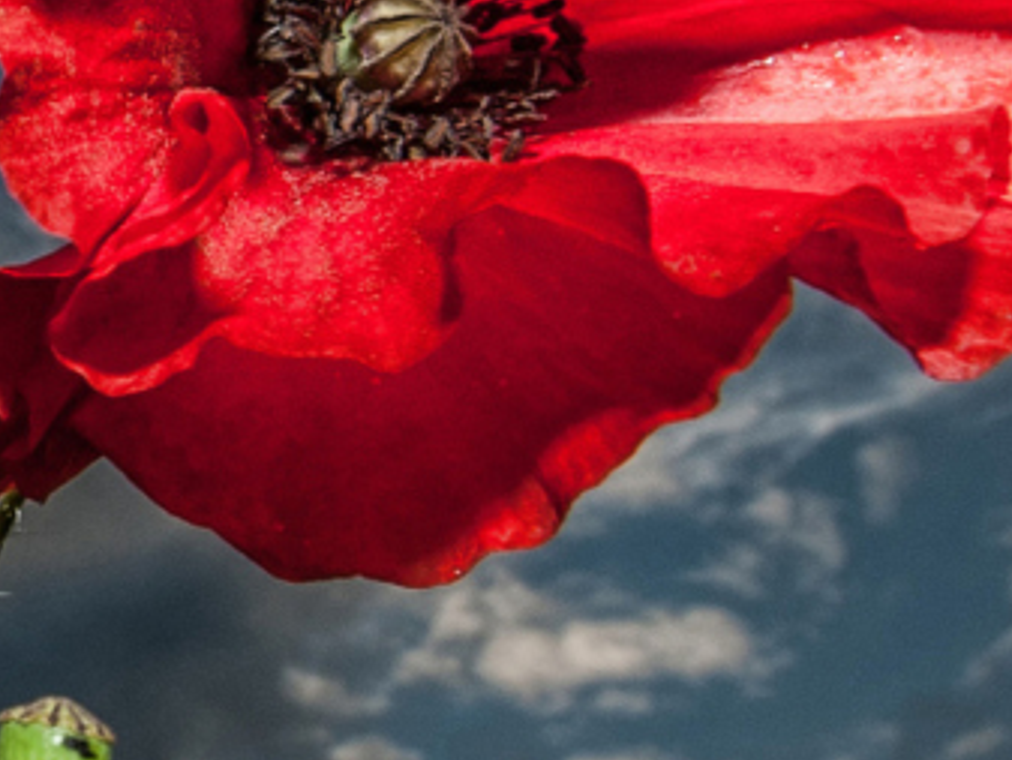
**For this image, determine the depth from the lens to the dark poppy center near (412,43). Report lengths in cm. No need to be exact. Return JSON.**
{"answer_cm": 18}

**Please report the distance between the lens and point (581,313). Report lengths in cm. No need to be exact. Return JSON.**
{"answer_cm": 17}

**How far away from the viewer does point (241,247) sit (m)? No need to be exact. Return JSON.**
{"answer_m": 0.17}

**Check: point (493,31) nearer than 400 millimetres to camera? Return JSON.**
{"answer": true}

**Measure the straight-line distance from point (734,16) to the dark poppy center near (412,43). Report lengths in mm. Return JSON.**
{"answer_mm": 23}

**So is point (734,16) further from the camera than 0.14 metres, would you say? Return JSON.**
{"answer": true}

